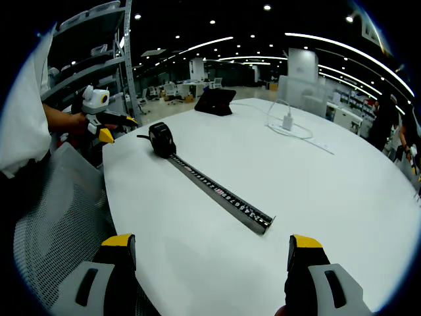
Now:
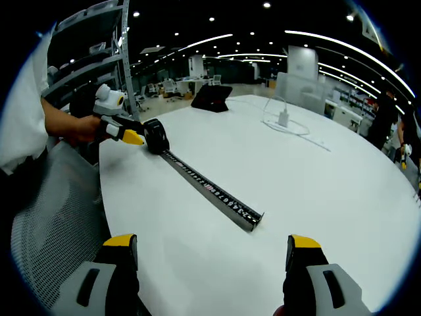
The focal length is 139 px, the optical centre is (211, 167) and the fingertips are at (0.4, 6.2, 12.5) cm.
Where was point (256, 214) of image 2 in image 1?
[268, 218]
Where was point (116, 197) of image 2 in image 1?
[123, 200]
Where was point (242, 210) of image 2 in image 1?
[253, 214]
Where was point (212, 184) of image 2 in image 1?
[222, 189]
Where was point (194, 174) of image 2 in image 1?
[203, 178]
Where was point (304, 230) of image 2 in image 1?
[310, 231]
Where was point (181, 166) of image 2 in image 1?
[189, 171]
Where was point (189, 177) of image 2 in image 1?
[199, 181]
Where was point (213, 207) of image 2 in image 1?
[224, 211]
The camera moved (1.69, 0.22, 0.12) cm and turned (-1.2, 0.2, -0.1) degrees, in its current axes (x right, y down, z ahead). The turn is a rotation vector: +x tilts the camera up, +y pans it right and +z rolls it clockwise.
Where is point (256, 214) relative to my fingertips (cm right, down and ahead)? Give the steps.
In image 1: (268, 218)
Lens distortion: too large to triangulate
Depth by eye ≈ 18.6 cm
Right of the camera ≈ 6.5 cm
Down from the camera ≈ 6.8 cm
From the fingertips = (right, down, depth) − fingertips = (6.5, 6.8, 18.6) − (0.4, 6.2, 12.5) = (6.1, 0.6, 6.1) cm
Would the fingertips close on that exact spot? no
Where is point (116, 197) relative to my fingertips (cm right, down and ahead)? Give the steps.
In image 1: (123, 200)
Lens distortion: too large to triangulate
Depth by eye ≈ 23.7 cm
Right of the camera ≈ -19.8 cm
Down from the camera ≈ 6.1 cm
From the fingertips = (right, down, depth) − fingertips = (-19.8, 6.1, 23.7) − (0.4, 6.2, 12.5) = (-20.2, -0.1, 11.2) cm
Would the fingertips close on that exact spot? no
